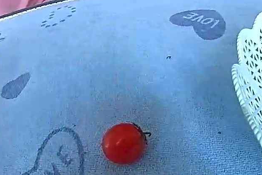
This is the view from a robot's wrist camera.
From this photo, how wide is the red tomato at (123, 143) (cm)?
2.8 centimetres.

